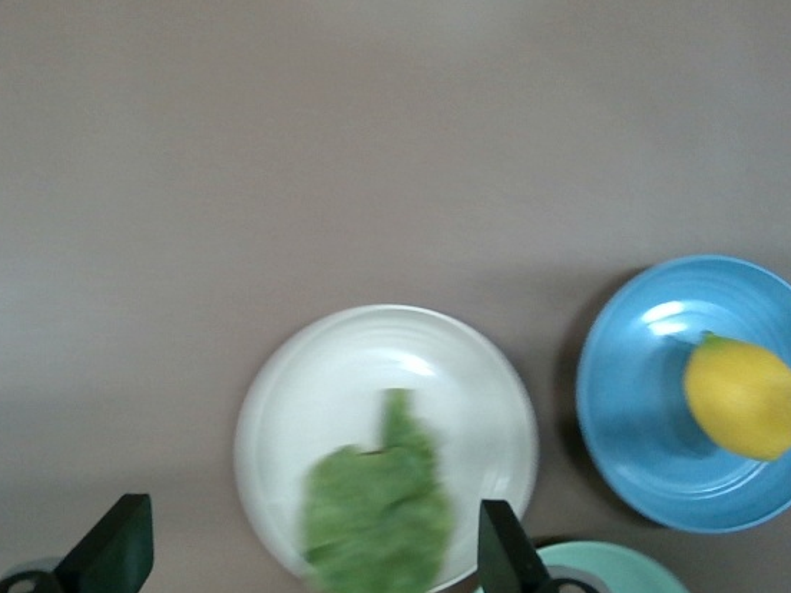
Q: Looking at the image, how far left or right of the fingertips is the lemon? (Unit: cm) A rough figure will do. Reply in plain English.
A: Best guess: 25 cm to the right.
Q: In a straight line, how far is the blue plate near (648,446) from the fingertips? (Unit: cm) A rough figure will do. Reply in plain English.
A: 33 cm.
